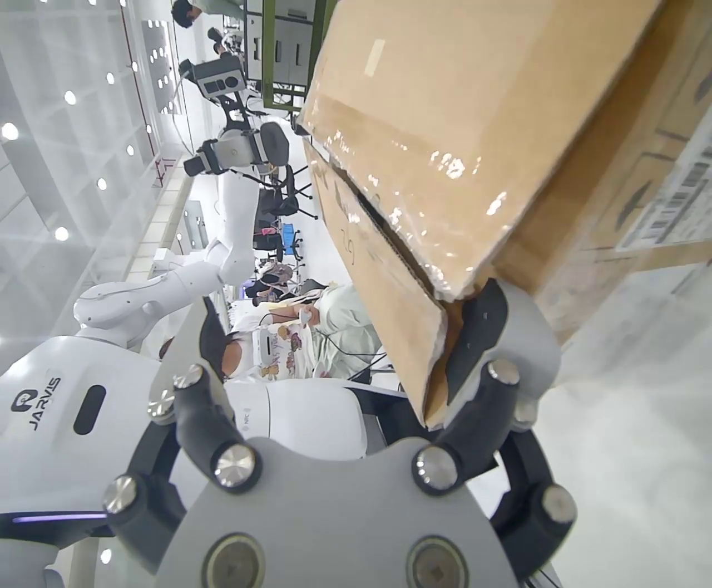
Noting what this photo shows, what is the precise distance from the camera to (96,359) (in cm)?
38.7

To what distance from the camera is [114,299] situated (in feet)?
1.700

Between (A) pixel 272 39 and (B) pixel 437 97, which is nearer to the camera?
(B) pixel 437 97

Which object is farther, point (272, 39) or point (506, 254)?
point (272, 39)

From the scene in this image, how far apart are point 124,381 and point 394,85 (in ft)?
1.690

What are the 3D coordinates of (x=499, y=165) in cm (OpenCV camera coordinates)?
(4.6, -3.5, 7.6)

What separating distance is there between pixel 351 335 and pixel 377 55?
92.3 centimetres

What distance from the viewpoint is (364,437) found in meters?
0.520

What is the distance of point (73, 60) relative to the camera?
3.758 meters

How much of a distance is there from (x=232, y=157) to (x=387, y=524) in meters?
0.460

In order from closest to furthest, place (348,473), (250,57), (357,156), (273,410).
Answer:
1. (348,473)
2. (357,156)
3. (273,410)
4. (250,57)

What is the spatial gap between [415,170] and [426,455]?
0.331 feet

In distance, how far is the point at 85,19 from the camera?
3806 millimetres

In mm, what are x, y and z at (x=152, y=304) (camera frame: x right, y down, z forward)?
(-417, 49, 571)

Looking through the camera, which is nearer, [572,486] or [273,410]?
[572,486]

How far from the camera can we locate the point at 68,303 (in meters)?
4.057

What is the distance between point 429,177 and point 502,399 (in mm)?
80

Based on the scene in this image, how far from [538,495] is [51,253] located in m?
5.905

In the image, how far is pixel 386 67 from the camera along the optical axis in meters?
0.140

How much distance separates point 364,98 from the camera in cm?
16.0

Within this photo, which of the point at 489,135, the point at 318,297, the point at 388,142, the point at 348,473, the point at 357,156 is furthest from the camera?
the point at 318,297

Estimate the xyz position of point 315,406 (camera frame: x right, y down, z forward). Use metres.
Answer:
(-0.056, 0.243, 0.515)

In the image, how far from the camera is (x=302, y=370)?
1.135m
